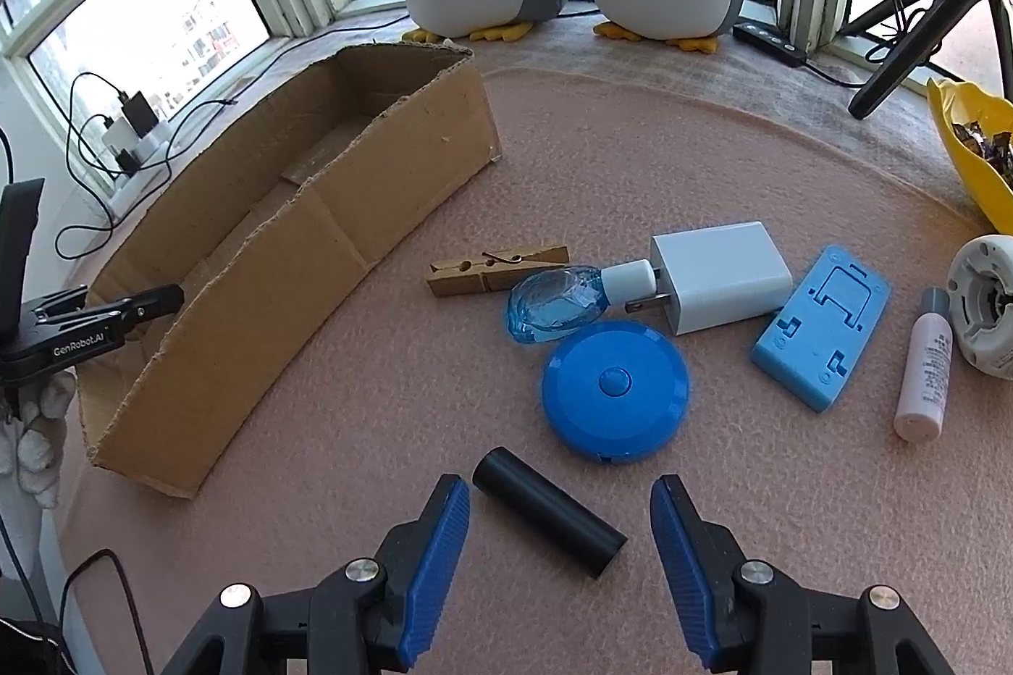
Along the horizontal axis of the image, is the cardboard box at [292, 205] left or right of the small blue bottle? Left.
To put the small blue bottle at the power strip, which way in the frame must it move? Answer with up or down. Up.
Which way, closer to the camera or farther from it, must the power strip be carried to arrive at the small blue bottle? Closer.
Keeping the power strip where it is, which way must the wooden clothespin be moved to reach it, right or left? Right.
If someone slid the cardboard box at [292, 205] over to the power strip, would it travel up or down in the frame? Up.
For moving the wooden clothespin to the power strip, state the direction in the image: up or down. Up.
